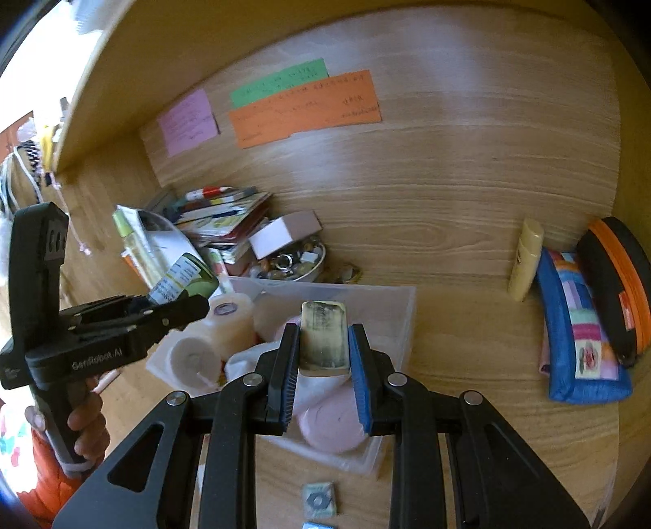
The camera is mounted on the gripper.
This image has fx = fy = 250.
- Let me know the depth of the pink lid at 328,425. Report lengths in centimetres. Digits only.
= 16.5
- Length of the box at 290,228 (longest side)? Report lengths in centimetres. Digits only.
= 9.8
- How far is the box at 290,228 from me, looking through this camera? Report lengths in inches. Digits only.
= 12.0
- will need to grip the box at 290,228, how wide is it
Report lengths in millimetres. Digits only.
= 34
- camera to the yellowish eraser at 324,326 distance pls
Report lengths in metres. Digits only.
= 0.123
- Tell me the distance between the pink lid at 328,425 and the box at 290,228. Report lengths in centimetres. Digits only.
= 22.3
